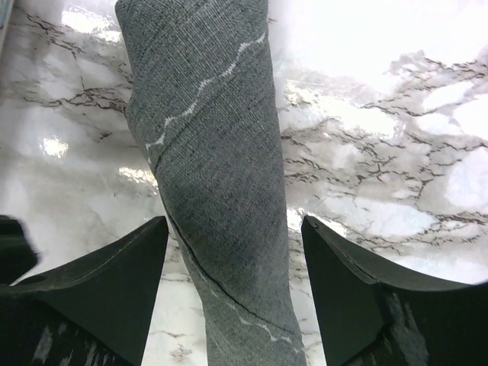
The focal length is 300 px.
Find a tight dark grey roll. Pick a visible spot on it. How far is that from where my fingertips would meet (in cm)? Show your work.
Where the fingertips would meet: pixel (233, 224), depth ≈ 14.9 cm
Tight dark grey roll: pixel (202, 118), depth ≈ 12.8 cm
Ahead = object depth - fingertip depth = 12.8 - 14.9 = -2.1 cm
Right of the fingertips ≈ -1.3 cm
Down from the fingertips ≈ -4.8 cm
Total distance = √(ahead² + right² + down²) = √((-2.1)² + (-1.3)² + (-4.8)²) = 5.4 cm
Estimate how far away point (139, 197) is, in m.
0.188
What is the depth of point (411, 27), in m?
0.162
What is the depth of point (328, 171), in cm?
18.5
